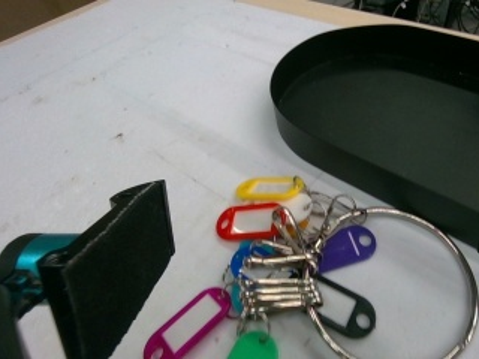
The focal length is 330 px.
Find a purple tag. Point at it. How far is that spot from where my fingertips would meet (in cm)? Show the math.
Where the fingertips would meet: at (315, 204), depth ≈ 11.2 cm
Purple tag: at (351, 244), depth ≈ 18.2 cm
Ahead = object depth − fingertip depth = 18.2 − 11.2 = 7.0 cm
Right of the fingertips ≈ 2.6 cm
Down from the fingertips ≈ 2.8 cm
Straight-line distance = √(ahead² + right² + down²) = √(7.0² + 2.6² + 2.8²) = 8.0 cm
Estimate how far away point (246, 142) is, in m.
0.249
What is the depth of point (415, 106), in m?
0.254
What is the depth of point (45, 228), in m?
0.216
